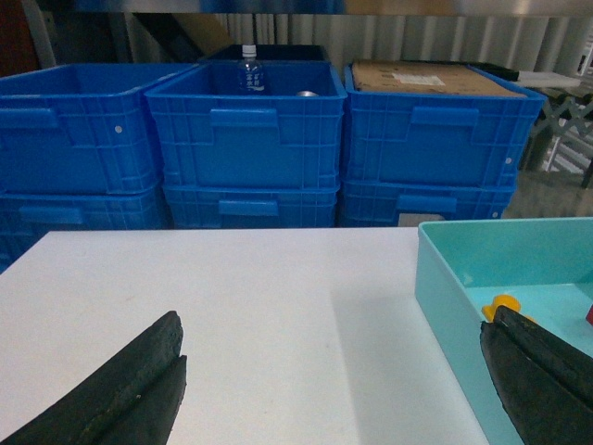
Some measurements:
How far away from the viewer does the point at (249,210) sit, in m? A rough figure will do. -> 0.66 metres
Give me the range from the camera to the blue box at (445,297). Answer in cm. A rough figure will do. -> 39 centimetres
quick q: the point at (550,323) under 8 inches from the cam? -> nope
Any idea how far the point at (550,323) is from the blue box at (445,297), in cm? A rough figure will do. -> 16 centimetres
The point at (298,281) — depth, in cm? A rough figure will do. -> 52 centimetres
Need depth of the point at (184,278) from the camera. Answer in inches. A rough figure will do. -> 21 inches
